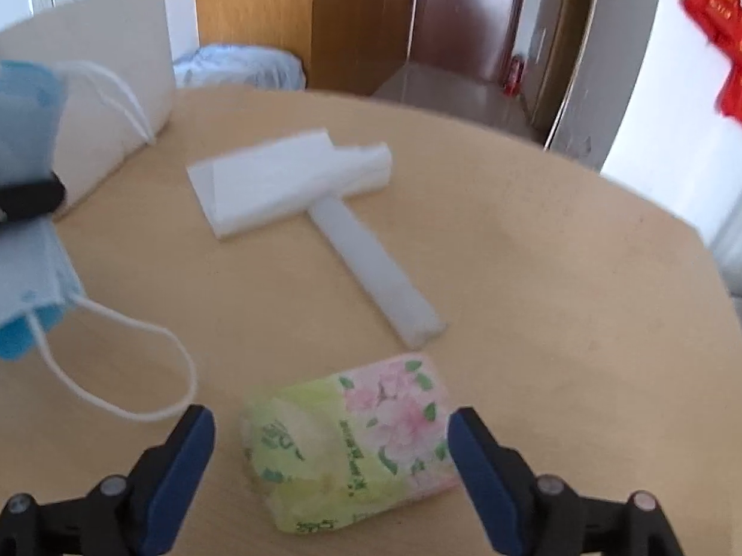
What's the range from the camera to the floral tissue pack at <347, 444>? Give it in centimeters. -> 12.9
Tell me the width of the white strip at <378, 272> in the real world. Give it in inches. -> 0.9
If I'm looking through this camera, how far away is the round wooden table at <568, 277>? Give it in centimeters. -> 19.6
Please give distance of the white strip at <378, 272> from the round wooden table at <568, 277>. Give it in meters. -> 0.127
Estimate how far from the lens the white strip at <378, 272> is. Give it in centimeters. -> 18.2
